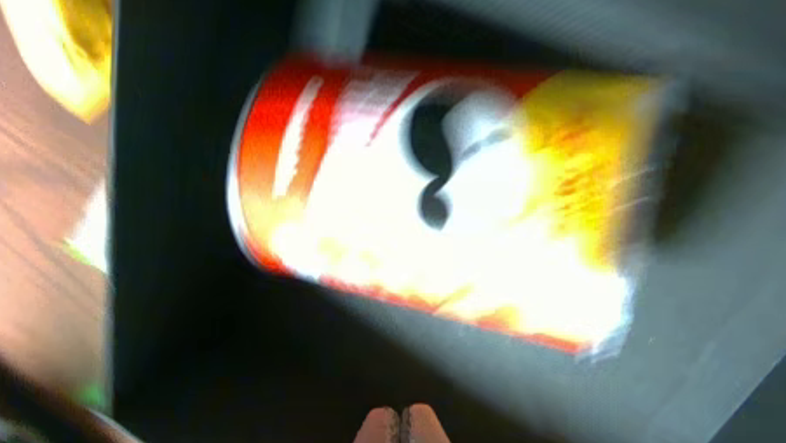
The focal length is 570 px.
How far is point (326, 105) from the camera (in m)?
0.139
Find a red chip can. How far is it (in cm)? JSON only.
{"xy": [438, 182], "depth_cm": 12.5}
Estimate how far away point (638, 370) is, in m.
0.190
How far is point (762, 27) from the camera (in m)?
0.129
